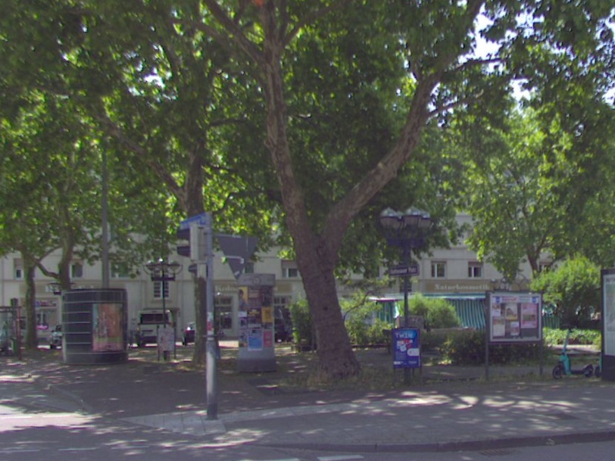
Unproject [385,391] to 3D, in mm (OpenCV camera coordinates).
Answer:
(1651, 3303, 15671)

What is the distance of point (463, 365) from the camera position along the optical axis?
799 inches

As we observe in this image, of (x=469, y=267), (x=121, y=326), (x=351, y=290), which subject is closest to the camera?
(x=121, y=326)

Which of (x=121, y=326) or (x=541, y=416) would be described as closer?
(x=541, y=416)

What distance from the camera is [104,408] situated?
1513cm

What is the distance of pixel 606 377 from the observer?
15467 millimetres

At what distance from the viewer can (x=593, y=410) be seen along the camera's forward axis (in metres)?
11.3

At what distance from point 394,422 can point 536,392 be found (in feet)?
13.7

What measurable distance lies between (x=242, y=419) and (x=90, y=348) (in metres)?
17.1

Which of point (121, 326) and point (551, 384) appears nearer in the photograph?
point (551, 384)

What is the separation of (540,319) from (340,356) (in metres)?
4.78

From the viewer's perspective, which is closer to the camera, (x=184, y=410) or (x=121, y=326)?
(x=184, y=410)

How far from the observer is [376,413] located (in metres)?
12.0

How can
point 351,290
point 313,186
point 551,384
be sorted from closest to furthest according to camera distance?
point 551,384 < point 313,186 < point 351,290

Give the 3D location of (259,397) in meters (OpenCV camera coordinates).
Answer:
(-1.01, 3.49, 16.23)

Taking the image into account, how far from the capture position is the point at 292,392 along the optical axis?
16618mm

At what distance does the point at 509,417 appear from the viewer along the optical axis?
11.0 meters

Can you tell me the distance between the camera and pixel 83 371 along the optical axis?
27.2 m

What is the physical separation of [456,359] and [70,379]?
1159 centimetres

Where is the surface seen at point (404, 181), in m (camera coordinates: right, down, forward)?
(3.17, -1.53, 24.56)

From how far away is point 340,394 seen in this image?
1580cm

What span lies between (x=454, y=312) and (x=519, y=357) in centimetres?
1652

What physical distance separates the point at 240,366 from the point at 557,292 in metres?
18.7
